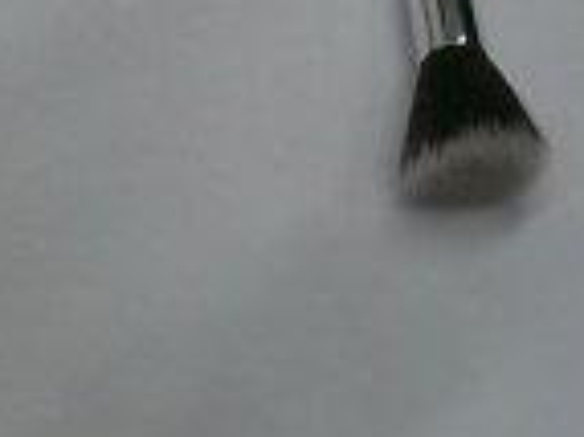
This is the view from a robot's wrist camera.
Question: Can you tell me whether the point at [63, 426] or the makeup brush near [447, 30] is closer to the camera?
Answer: point at [63, 426]

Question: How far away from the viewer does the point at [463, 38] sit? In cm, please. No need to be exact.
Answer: 20

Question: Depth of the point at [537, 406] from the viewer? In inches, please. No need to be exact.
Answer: 7

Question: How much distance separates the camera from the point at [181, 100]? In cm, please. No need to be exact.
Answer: 19

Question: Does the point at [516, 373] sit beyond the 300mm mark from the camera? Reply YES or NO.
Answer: NO

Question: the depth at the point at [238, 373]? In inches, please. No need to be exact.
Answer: 7

